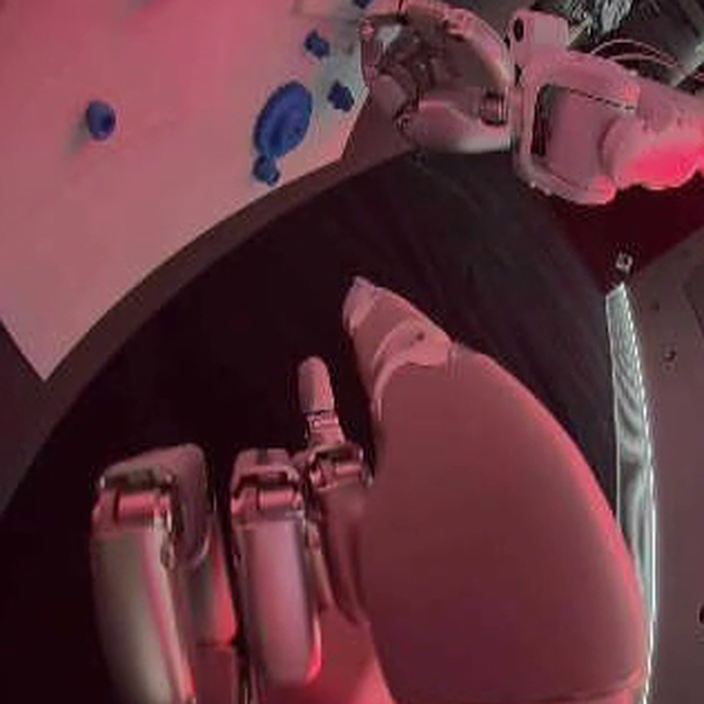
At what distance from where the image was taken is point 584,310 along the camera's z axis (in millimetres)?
1650

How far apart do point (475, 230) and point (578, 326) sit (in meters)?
0.875

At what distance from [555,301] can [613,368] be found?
720 millimetres

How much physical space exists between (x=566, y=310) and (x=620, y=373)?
59.5 centimetres

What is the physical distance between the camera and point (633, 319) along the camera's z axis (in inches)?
64.32

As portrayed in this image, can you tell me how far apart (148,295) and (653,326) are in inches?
101.57

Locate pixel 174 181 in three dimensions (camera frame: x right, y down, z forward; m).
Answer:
(-0.132, -0.104, 0.196)

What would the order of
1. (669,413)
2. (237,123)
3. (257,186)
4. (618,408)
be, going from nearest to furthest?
(237,123), (257,186), (669,413), (618,408)

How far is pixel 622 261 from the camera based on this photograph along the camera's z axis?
1.901 m

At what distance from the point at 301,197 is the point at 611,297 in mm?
2759

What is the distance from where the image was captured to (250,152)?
0.250m

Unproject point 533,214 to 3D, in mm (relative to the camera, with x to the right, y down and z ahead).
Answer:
(1199, -809, 1770)

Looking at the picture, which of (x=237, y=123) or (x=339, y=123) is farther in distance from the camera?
(x=339, y=123)

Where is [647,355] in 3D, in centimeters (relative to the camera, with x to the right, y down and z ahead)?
(192.9, -8.4, 137.4)

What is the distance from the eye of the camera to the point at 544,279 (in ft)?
4.857

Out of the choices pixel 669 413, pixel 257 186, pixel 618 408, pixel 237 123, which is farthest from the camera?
pixel 618 408

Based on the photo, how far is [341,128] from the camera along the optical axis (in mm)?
347

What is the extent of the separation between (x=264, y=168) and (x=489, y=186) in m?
1.711

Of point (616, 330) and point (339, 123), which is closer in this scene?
point (339, 123)

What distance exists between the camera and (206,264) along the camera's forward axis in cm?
32.5

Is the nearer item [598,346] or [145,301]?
[145,301]

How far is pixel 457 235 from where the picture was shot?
121.8 centimetres

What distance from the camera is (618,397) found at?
140.6 cm
